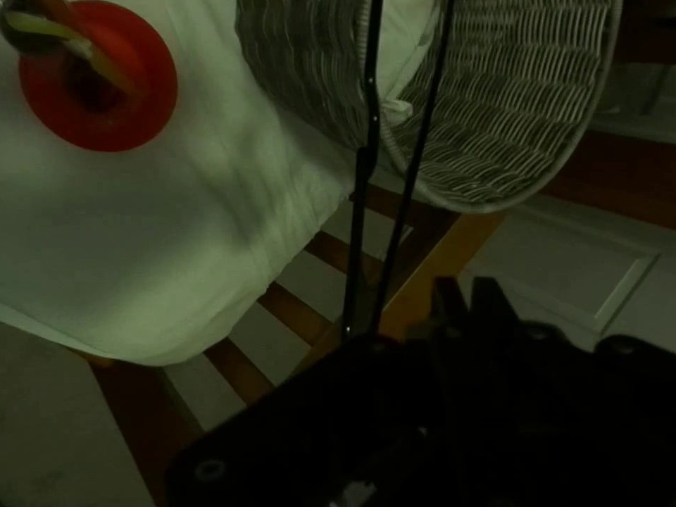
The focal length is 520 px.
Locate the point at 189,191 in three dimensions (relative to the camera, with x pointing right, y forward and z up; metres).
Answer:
(-0.155, 0.556, 0.066)

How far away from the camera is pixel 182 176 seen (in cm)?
54.4

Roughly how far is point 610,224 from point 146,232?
124.7cm

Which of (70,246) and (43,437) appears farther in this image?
(43,437)

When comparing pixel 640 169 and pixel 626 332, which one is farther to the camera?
pixel 626 332

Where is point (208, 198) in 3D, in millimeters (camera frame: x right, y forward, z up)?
(-140, 572, 60)

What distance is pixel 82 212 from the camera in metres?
0.507

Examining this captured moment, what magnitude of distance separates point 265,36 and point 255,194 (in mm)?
195

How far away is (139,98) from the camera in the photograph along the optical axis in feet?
1.593

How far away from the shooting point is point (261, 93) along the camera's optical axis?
55.6cm

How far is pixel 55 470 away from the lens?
139.0cm

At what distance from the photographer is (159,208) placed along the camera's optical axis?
54.6 centimetres

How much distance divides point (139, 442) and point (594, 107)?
0.627m

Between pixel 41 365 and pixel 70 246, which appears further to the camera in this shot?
pixel 41 365

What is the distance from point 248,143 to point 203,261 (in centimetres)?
14.4

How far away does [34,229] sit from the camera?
1.610ft

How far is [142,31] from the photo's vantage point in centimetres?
46.2

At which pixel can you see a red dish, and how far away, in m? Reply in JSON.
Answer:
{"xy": [160, 85], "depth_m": 0.486}
